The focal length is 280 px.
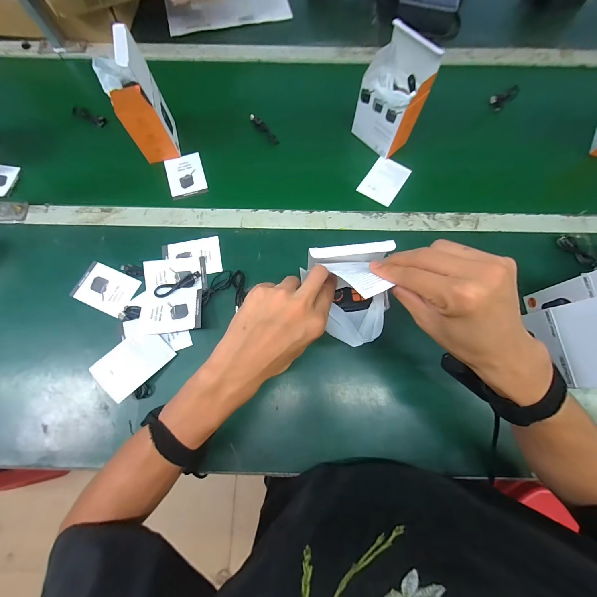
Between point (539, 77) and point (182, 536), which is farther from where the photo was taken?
point (182, 536)

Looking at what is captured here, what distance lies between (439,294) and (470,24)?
0.978 m

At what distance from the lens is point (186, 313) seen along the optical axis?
0.443m

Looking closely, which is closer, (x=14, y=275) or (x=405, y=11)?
(x=14, y=275)

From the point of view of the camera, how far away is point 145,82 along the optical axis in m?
0.450

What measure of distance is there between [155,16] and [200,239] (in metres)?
0.607

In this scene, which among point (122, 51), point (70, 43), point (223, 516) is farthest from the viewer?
point (223, 516)

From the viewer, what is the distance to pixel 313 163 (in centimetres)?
57.5

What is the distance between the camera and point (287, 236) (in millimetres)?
499

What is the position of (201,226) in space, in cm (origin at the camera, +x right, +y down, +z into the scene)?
(-17.8, -13.3, 50.9)

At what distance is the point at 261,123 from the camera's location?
0.570m

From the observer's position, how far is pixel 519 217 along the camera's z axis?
0.517m

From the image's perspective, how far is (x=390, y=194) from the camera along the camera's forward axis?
1.761ft

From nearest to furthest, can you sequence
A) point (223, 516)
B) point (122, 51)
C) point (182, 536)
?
1. point (122, 51)
2. point (182, 536)
3. point (223, 516)

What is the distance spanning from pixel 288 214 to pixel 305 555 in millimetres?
465

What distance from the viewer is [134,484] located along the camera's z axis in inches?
10.37

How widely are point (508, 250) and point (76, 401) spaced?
2.495 feet

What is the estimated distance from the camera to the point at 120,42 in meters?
0.412

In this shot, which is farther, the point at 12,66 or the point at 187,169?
the point at 12,66

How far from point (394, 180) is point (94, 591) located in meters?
0.659

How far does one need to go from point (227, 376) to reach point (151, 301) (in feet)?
0.885

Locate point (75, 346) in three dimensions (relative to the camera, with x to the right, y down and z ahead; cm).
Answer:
(-34.1, 7.3, 42.3)

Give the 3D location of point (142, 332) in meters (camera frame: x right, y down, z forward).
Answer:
(-0.243, 0.053, 0.430)
